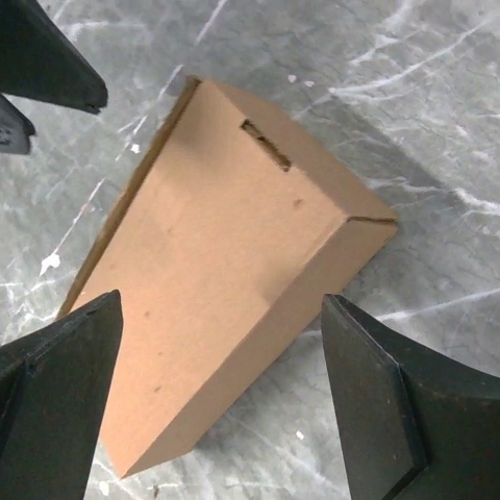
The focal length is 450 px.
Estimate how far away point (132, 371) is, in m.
0.223
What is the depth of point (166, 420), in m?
0.210
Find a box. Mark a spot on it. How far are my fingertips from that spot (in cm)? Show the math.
Where the fingertips would meet: pixel (221, 304), depth ~ 14.9 cm
Box: pixel (248, 224), depth ~ 18.0 cm
Ahead = object depth - fingertip depth = 18.0 - 14.9 = 3.1 cm
Right of the fingertips ~ 0.9 cm
Down from the fingertips ~ -2.8 cm
Distance = sqrt(ahead**2 + right**2 + down**2) = sqrt(3.1**2 + 0.9**2 + (-2.8)**2) = 4.3 cm
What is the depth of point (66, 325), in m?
0.111
